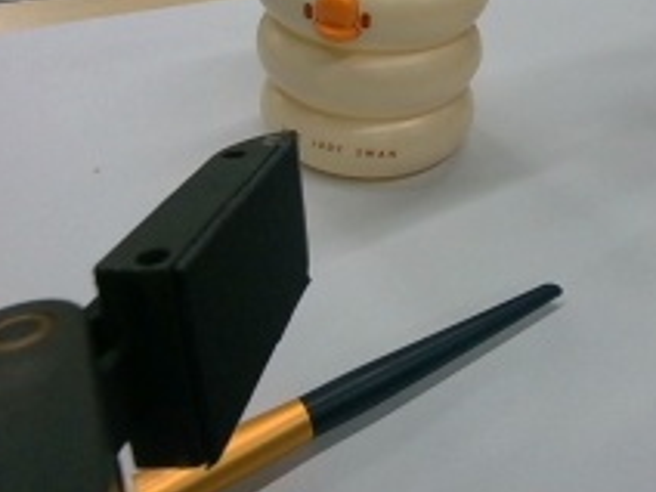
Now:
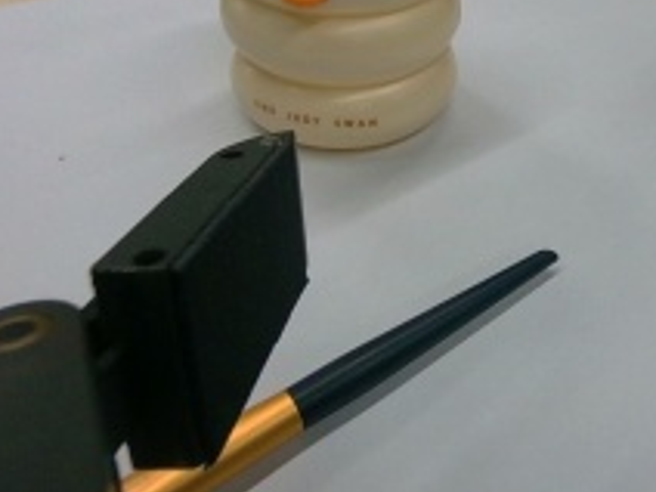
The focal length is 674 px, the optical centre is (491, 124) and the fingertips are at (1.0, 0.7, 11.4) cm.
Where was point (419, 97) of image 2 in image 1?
[437, 132]
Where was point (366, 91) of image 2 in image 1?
[388, 124]
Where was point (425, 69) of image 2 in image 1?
[444, 107]
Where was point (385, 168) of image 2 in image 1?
[401, 198]
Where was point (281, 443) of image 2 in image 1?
[290, 449]
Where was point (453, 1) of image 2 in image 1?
[474, 45]
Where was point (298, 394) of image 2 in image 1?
[310, 403]
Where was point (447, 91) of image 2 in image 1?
[463, 129]
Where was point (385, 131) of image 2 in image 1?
[403, 163]
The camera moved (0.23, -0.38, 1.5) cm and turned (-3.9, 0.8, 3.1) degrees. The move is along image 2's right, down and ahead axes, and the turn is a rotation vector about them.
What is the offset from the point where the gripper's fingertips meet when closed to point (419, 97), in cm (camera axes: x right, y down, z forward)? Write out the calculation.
In image 1: (437, 132)
Lens distortion: small
With the camera's turn undone = (437, 132) rotated by (3.9, -0.8, -3.1) degrees = (427, 89)
Shift in x = 427 − 419 = 8 px, too small to triangulate
Depth ≈ 29.1 cm
Right of the camera = (x − centre x) × depth / focal length = (419 − 491) × 29.1 / 674 = -3.1 cm
Down from the camera = (y − centre y) × depth / focal length = (97 − 124) × 29.1 / 674 = -1.2 cm
From the fingertips = (right, down, depth) − fingertips = (-3.1, -1.2, 29.1) − (1.0, 0.7, 11.4) = (-4.1, -1.9, 17.7) cm
Between the fingers? no
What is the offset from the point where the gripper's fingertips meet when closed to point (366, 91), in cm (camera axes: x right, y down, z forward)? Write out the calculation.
In image 1: (388, 124)
Lens distortion: small, but the point shifts too little to triangulate reliably
Depth ≈ 27.4 cm
Right of the camera = (x − centre x) × depth / focal length = (366 − 491) × 27.4 / 674 = -5.1 cm
Down from the camera = (y − centre y) × depth / focal length = (91 − 124) × 27.4 / 674 = -1.3 cm
From the fingertips = (right, down, depth) − fingertips = (-5.1, -1.3, 27.4) − (1.0, 0.7, 11.4) = (-6.1, -2.0, 16.0) cm
Between the fingers? no
